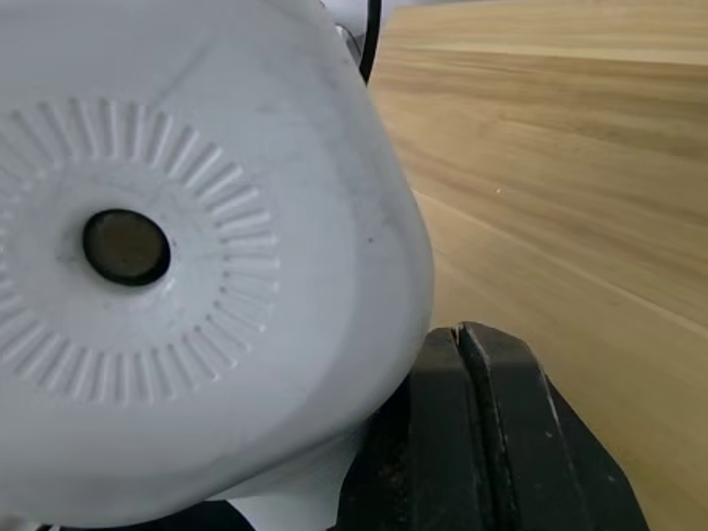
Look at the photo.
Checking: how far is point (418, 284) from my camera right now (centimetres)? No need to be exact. 6 centimetres.
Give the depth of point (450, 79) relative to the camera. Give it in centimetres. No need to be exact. I'd say 59 centimetres.
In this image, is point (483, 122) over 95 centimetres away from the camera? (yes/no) no
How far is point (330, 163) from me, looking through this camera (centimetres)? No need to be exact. Maybe 6 centimetres.
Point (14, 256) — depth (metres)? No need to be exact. I'd estimate 0.06 metres.
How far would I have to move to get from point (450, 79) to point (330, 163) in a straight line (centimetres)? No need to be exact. roughly 57 centimetres
